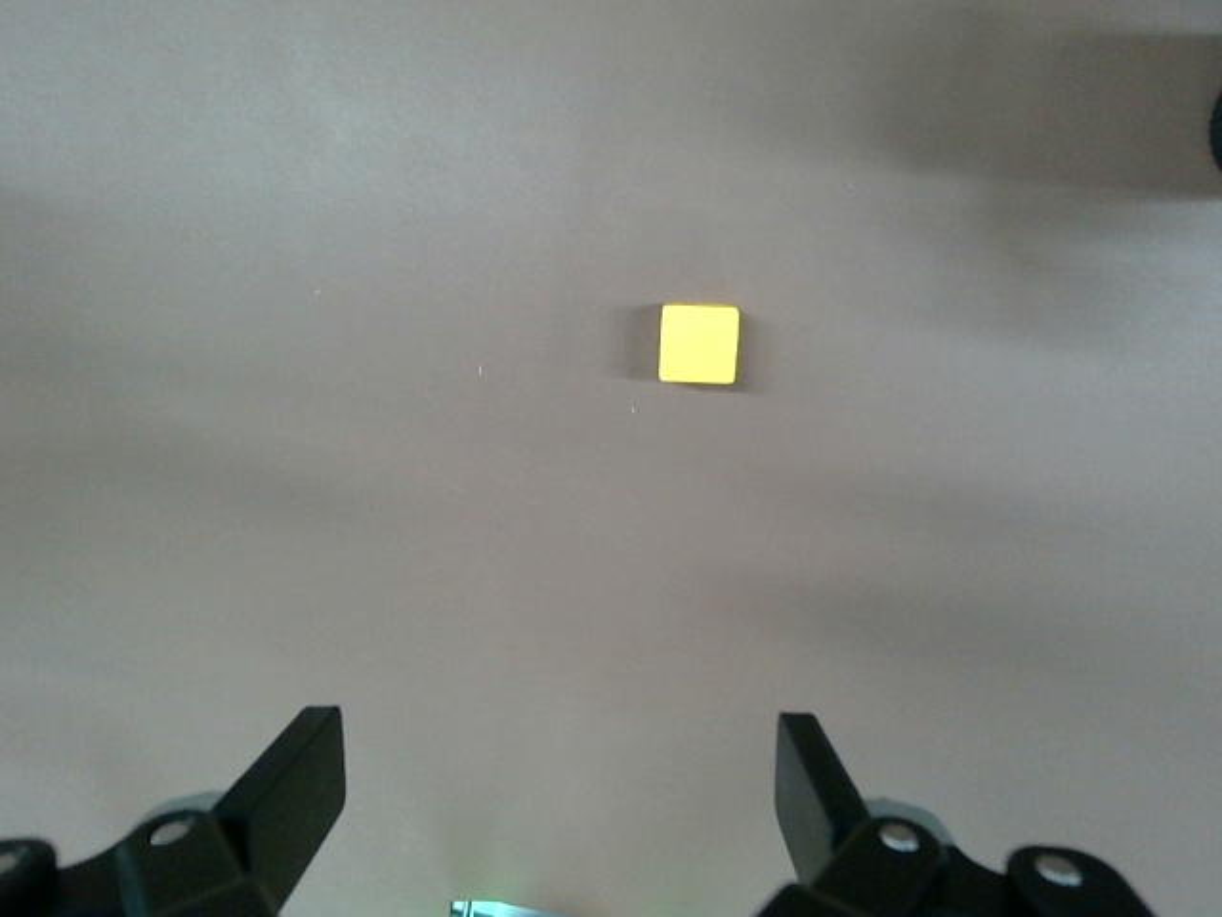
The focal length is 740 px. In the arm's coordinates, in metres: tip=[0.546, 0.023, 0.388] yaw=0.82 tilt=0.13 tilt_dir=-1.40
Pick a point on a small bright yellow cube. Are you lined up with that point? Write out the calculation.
Small bright yellow cube: at (697, 352)
Spot straight below the gripper: (635, 428)
Error right in the picture ≈ 0.042 m
Error up in the picture ≈ 0.059 m
Picture right, in the arm's axes = (cos(yaw), sin(yaw)) = (cos(0.82), sin(0.82)) = (0.682, 0.731)
Picture up, in the arm's axes = (-sin(yaw), cos(yaw)) = (-0.731, 0.682)
Move = error right * picture right + error up * picture up = 0.042 * (0.682, 0.731) + 0.059 * (-0.731, 0.682) = (-0.014, 0.071) m
Goal = tip + move = (0.546, 0.023) + (-0.014, 0.071) = (0.532, 0.094) m
Length of the move = sqrt((-0.014)^2 + 0.071^2) = 0.072 m
Lined up (within 0.02 m)? 0.072 >= 0.02, so no
